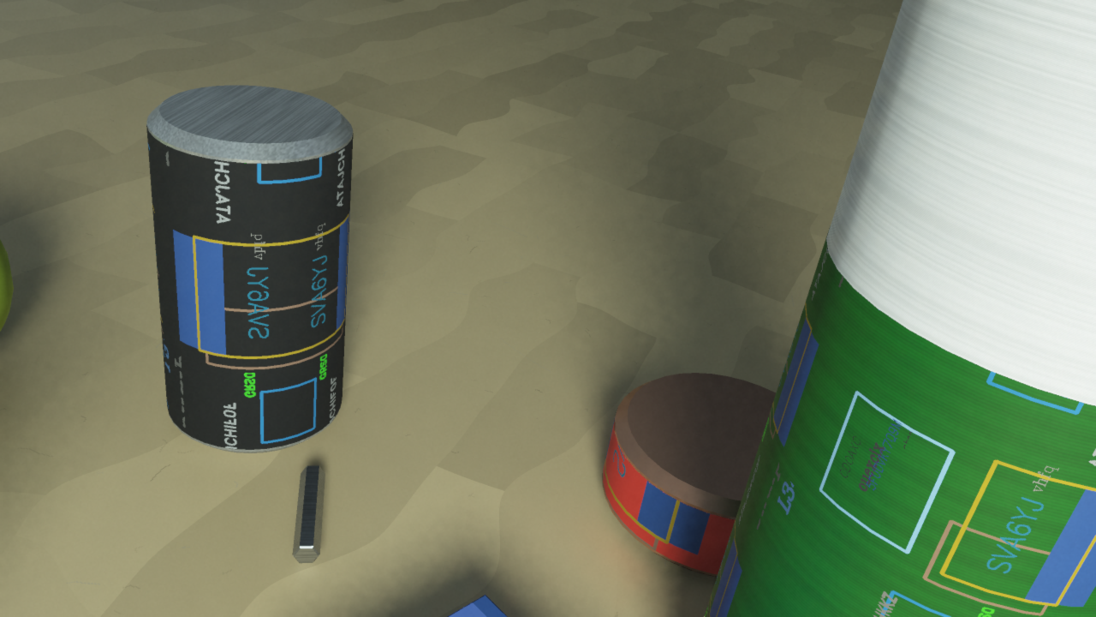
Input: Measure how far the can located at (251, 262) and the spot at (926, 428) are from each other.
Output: 21.6 cm
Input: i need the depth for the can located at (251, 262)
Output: 30.0 cm
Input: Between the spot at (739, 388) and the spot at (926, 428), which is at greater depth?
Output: the spot at (739, 388)
